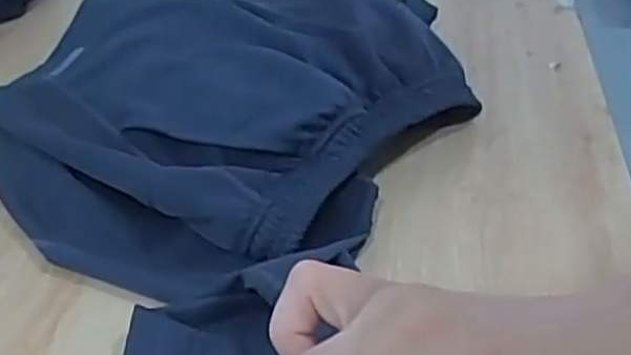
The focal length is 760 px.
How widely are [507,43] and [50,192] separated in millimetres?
452

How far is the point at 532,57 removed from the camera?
0.73 meters

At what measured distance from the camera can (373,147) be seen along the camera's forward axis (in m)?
0.55

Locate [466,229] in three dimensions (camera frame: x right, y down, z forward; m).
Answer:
(0.100, 0.034, 0.543)

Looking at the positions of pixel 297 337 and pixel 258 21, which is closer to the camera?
pixel 297 337

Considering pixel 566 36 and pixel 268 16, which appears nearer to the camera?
pixel 268 16

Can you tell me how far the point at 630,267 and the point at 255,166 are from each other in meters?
0.24

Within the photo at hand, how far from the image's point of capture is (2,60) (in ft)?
2.61

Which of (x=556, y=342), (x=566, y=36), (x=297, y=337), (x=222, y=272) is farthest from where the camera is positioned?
(x=566, y=36)

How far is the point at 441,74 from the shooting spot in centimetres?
62.5

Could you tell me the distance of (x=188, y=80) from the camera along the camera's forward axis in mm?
586

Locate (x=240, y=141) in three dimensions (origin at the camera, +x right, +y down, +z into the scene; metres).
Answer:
(-0.054, -0.026, 0.547)

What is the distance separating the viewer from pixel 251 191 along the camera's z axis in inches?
20.20

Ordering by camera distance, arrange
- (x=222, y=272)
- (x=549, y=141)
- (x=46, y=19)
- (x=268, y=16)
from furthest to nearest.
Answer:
(x=46, y=19) > (x=268, y=16) > (x=549, y=141) > (x=222, y=272)

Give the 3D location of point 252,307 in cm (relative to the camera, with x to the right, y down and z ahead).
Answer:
(-3.9, 7.7, 46.3)

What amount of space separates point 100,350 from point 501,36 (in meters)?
0.49

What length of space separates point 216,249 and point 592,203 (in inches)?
10.23

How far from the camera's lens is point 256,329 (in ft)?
1.48

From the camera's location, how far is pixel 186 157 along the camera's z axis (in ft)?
1.77

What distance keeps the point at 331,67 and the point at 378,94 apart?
0.04 m

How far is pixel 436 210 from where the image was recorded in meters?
0.55

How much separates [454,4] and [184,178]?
0.40 m

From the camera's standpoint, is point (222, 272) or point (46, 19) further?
point (46, 19)
